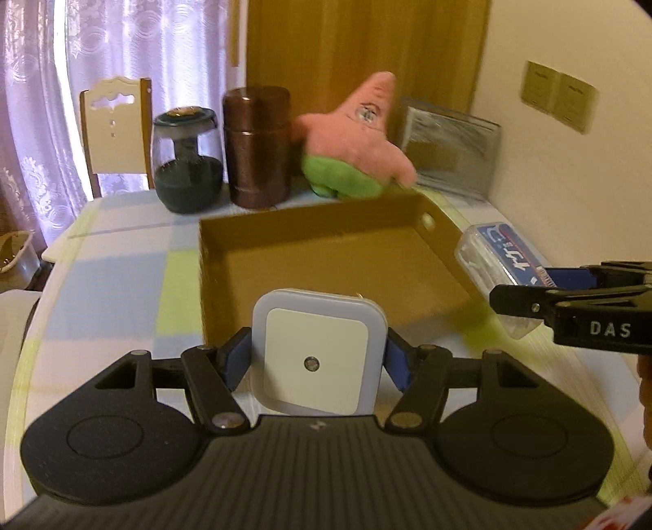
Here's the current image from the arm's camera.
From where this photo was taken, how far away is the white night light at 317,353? 122 millimetres.
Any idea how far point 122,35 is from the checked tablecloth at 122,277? 1185 millimetres.
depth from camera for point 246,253 410 millimetres.
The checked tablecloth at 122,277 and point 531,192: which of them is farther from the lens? Point 531,192.
